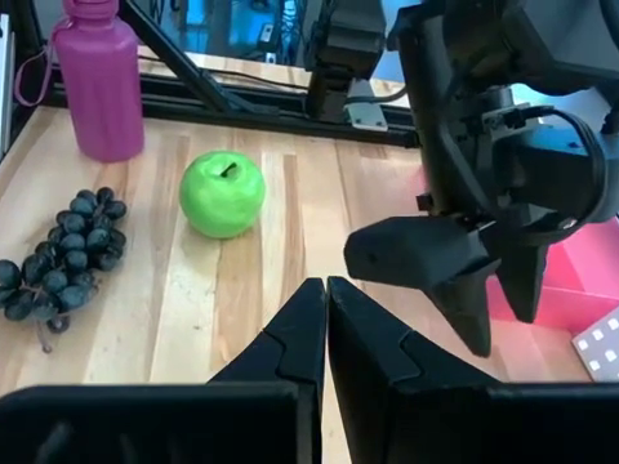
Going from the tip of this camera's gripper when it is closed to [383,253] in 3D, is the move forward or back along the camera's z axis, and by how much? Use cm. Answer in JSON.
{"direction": "forward", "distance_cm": 10.6}

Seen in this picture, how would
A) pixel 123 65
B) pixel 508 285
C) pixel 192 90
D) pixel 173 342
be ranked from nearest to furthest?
pixel 508 285
pixel 173 342
pixel 123 65
pixel 192 90

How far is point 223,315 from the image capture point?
1.177 feet

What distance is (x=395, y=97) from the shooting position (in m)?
0.622

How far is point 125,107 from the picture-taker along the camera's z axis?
16.37 inches

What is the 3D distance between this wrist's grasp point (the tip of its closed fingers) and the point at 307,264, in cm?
30.6

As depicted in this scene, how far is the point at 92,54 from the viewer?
1.191ft

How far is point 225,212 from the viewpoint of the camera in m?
0.373

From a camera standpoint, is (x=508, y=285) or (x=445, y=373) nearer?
(x=445, y=373)

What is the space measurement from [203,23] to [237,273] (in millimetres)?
2509

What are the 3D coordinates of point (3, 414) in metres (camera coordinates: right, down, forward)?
(-0.025, 0.015, 0.033)

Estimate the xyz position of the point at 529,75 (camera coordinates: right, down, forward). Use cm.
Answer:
(9.2, -6.5, 17.7)

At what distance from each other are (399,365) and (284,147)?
490 mm

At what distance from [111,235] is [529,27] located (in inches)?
13.21

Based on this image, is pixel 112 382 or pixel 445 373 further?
pixel 112 382

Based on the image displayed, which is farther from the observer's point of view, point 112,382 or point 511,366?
point 511,366

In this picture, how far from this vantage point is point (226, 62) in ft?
2.120

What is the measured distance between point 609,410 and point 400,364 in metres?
0.031

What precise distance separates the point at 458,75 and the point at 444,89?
0.013 meters

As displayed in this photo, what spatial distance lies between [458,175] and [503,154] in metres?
0.026

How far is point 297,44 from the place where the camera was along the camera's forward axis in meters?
2.327

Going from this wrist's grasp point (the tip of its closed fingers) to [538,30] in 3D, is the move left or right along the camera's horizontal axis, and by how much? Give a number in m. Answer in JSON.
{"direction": "right", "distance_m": 0.080}

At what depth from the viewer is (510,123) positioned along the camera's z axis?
22.8 centimetres

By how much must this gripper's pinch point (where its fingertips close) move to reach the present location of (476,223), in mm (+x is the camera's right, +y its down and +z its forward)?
(85, -22, 124)

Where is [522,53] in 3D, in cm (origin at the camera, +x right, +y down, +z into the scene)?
(8.5, -7.2, 17.0)

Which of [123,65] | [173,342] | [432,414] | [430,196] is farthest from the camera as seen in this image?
[123,65]

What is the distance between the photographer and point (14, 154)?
16.99 inches
